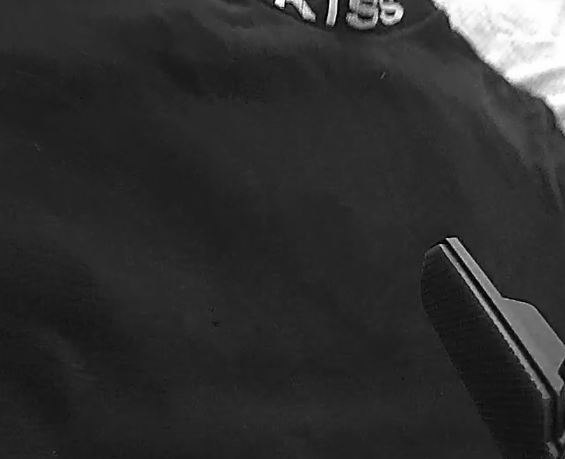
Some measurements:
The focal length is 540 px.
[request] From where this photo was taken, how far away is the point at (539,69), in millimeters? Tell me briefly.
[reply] 364 millimetres.
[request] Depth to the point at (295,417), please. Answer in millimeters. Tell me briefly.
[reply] Around 181 millimetres.
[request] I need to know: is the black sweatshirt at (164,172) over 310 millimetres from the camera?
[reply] no
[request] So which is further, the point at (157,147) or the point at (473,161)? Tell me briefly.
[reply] The point at (473,161) is the farther one.
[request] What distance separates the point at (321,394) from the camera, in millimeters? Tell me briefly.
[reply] 191 millimetres, roughly.
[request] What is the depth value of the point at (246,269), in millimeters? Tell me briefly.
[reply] 192 millimetres or so.
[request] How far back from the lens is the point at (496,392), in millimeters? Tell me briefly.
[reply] Estimated at 89 millimetres.
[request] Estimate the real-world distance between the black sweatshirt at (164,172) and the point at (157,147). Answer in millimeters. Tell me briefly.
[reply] Best guess: 9 millimetres.
